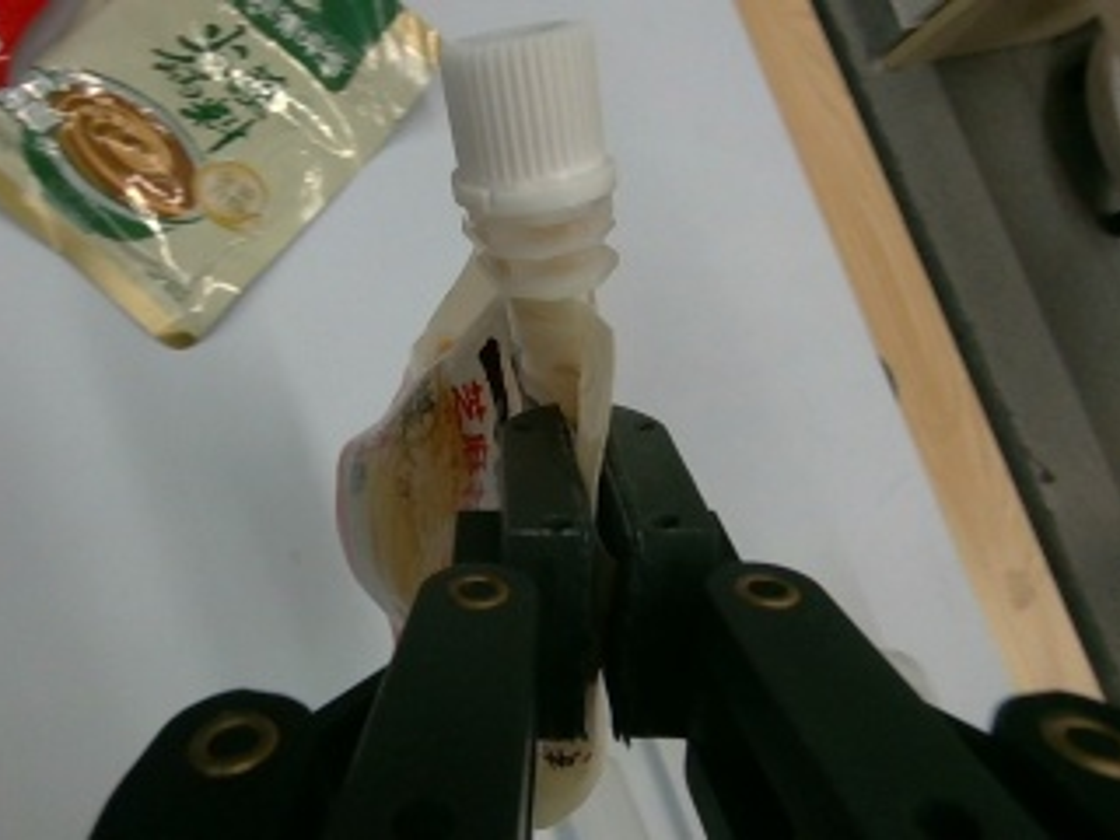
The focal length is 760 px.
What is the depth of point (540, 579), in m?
0.08
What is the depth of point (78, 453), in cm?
27.2
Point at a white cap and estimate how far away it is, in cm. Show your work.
Location: (533, 169)
Edge pixels: (452, 132), (601, 109)
Apparent size = √((601 − 452)² + (132 − 109)²) = 151 px
Actual size ≈ 1.7 cm
Depth = focal length × actual size / apparent size = 760 × 1.7 / 151 = 8.6 cm
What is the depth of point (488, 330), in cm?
11.4
